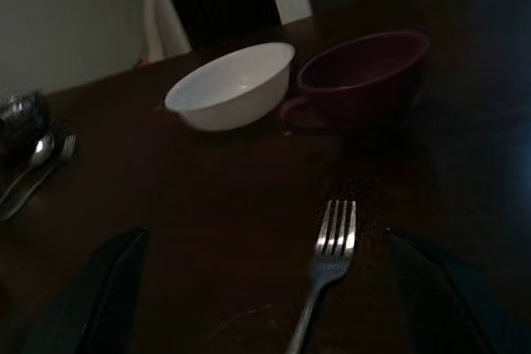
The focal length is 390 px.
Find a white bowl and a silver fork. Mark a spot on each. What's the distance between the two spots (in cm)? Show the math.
White bowl: at (200, 95), depth ≈ 48.1 cm
Silver fork: at (335, 244), depth ≈ 24.0 cm
Gap across the image ≈ 17.9 cm
Depth gap = 48.1 - 24.0 = 24.1 cm
Total distance = √(gap across the image² + depth gap²) = √(17.9² + 24.1²) = 30.0 cm
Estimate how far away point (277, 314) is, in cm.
21.8
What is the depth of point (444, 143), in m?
0.273
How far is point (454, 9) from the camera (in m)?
0.448
